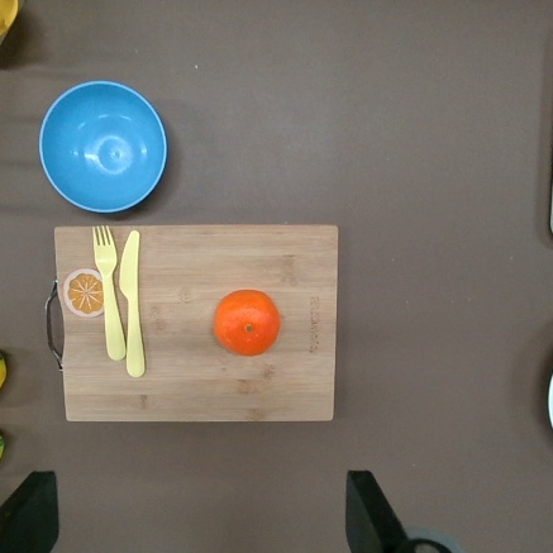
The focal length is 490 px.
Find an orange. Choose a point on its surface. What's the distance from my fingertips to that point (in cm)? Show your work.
Where the fingertips would meet: pixel (203, 482), depth ≈ 16.4 cm
Orange: pixel (246, 316), depth ≈ 52.3 cm
Forward = object depth − fingertip depth = 52.3 − 16.4 = 35.9 cm
Right of the fingertips ≈ 2.3 cm
Down from the fingertips ≈ -4.1 cm
Straight-line distance = √(forward² + right² + down²) = √(35.9² + 2.3² + (-4.1)²) = 36.2 cm
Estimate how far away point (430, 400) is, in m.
0.61
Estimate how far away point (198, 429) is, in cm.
61.1
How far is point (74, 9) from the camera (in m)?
0.54
